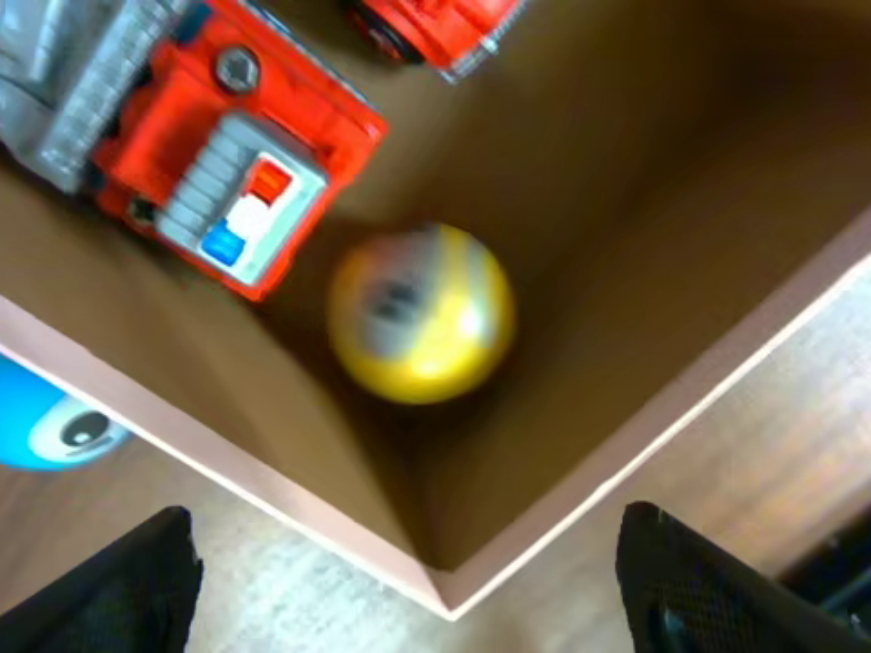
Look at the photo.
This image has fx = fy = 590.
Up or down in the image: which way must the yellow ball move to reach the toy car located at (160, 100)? up
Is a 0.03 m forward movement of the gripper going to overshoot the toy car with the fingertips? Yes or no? No.
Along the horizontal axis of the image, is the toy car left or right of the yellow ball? left
